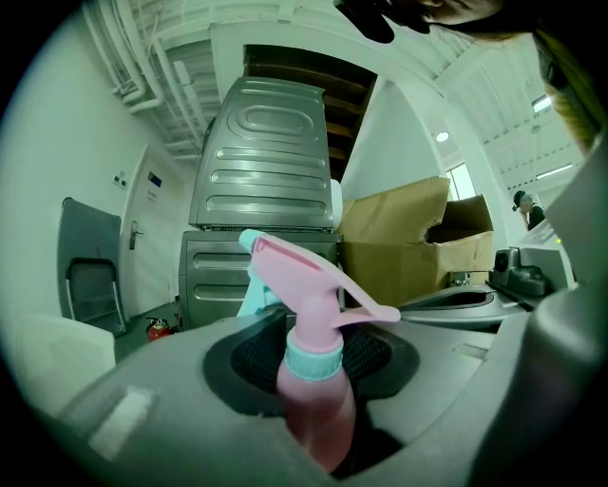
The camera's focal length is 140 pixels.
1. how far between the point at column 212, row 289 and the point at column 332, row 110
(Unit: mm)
Approximately 1716mm
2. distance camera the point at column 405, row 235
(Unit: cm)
Approximately 31.9cm
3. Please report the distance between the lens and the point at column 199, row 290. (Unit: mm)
Approximately 351mm
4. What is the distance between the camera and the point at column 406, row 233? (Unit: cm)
Approximately 31.9cm
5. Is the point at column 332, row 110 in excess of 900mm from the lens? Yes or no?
Yes
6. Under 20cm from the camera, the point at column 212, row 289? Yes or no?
No
